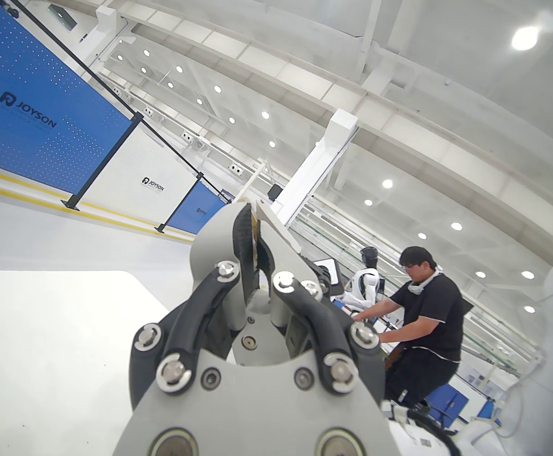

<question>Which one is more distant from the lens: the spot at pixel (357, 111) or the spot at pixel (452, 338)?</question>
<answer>the spot at pixel (357, 111)</answer>
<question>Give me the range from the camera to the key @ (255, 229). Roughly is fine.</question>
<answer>0.14m</answer>
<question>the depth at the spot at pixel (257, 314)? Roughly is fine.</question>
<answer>0.14m</answer>
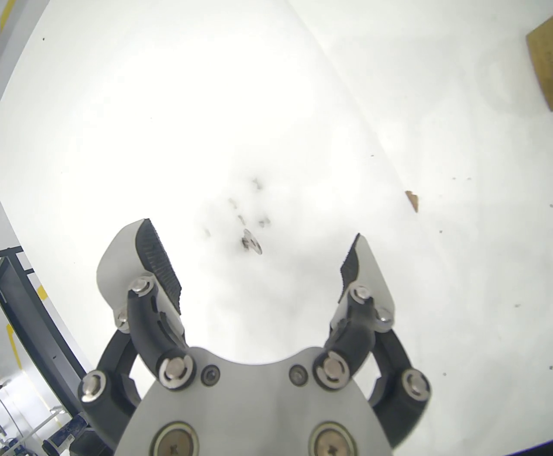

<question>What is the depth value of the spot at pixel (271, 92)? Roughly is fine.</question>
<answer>0.14m</answer>
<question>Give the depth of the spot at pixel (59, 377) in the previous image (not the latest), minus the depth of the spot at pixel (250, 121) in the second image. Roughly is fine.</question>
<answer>0.13m</answer>
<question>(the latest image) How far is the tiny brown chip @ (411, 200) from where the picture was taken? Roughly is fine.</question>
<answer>0.13m</answer>
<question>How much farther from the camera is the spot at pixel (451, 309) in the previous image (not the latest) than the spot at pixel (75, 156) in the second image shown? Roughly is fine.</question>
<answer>1.10m</answer>
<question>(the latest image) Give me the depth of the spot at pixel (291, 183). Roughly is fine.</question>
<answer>0.14m</answer>
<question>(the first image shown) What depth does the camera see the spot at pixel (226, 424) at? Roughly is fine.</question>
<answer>0.06m</answer>
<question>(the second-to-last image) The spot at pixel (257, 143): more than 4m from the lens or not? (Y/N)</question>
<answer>Y</answer>
